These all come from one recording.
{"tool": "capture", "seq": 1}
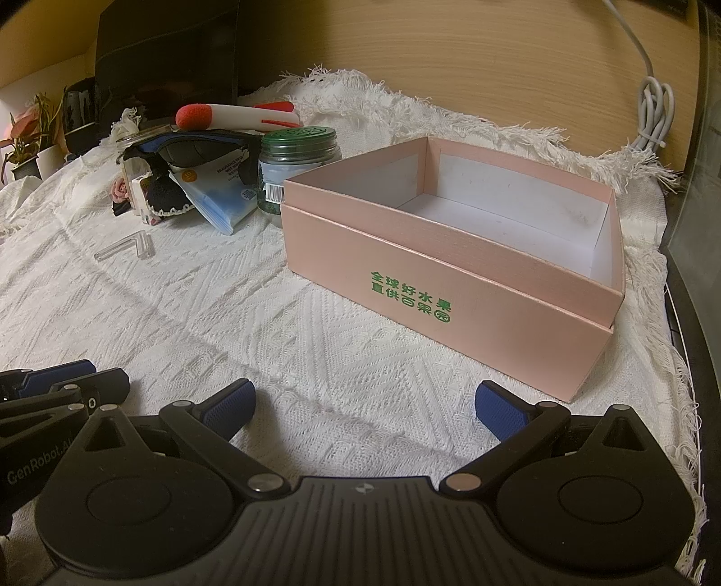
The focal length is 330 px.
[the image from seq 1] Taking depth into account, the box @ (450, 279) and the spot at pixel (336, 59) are 17 inches apart.
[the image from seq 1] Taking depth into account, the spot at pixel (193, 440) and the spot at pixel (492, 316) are 5 inches apart.
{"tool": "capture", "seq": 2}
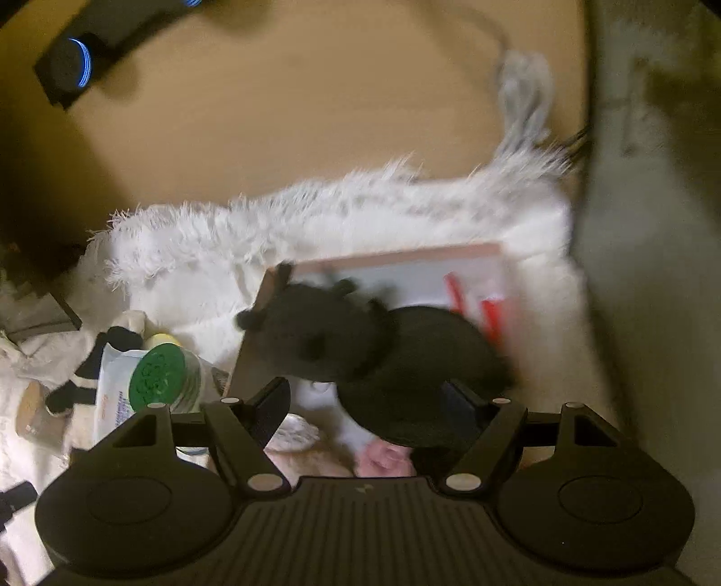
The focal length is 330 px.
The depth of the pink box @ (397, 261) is 10 inches.
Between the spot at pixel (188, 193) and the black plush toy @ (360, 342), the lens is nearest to the black plush toy @ (360, 342).
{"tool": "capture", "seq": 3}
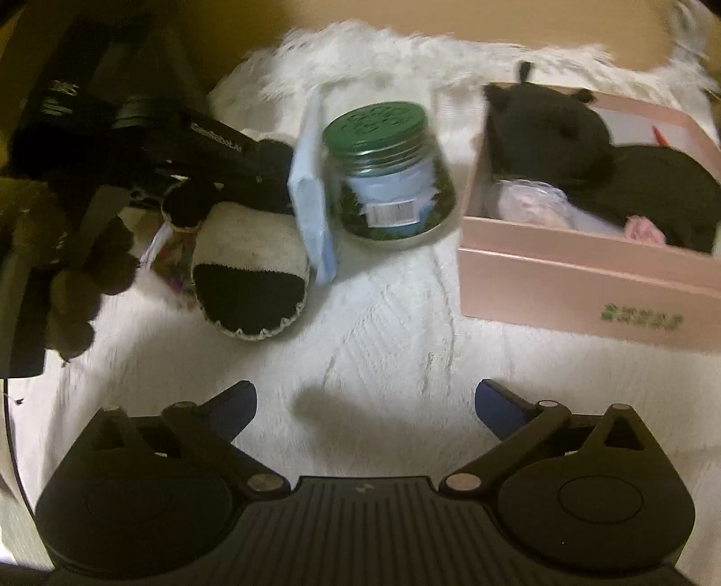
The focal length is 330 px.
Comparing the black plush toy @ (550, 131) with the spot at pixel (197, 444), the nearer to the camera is the spot at pixel (197, 444).
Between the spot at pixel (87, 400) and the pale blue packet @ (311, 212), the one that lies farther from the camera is the spot at pixel (87, 400).
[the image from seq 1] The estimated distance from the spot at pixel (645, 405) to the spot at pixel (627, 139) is 11 inches.
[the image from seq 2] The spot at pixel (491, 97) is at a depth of 9 inches.
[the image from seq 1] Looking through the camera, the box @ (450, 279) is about 6 inches away.
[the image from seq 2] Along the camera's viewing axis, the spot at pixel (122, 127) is 10 inches out.
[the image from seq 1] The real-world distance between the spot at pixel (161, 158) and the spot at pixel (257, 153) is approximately 4 inches.
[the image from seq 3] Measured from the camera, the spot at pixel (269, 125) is 13 inches away.
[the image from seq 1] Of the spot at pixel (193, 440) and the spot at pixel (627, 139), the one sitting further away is the spot at pixel (627, 139).
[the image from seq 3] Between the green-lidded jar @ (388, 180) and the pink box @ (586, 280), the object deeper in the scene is the green-lidded jar.
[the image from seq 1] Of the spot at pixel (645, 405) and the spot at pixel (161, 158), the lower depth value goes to the spot at pixel (645, 405).
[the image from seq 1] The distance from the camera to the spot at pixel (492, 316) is 6 inches.
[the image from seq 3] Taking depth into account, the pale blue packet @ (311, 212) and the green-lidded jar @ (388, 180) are 2 inches apart.
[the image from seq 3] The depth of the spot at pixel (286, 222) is 8 inches.
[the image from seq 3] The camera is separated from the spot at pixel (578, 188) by 7 inches.
